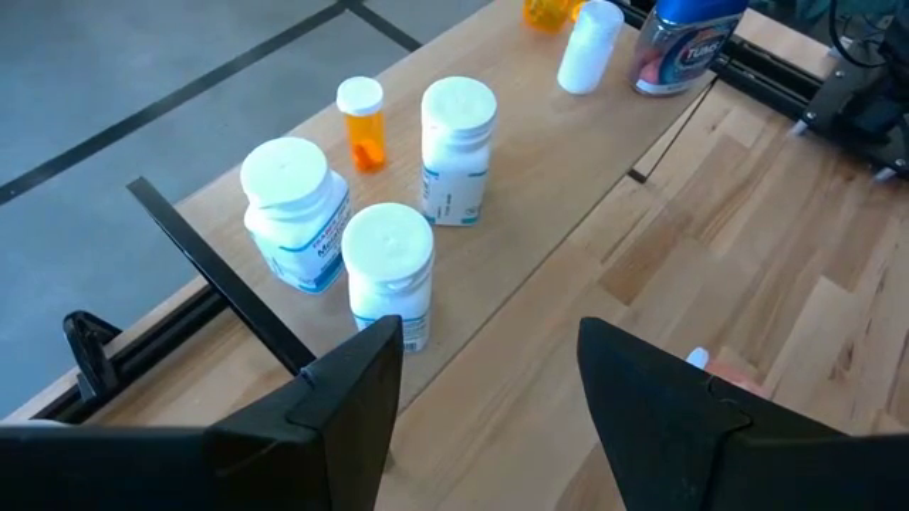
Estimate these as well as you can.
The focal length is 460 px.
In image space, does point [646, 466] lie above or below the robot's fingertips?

below

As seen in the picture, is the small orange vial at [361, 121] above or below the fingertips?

above

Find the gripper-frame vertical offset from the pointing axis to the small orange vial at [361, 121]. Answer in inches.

1.5 up

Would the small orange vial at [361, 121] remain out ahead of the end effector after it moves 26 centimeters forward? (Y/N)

N

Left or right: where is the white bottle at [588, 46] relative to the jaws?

right

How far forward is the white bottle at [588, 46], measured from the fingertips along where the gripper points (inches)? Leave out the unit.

10.5

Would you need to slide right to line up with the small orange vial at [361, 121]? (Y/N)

N

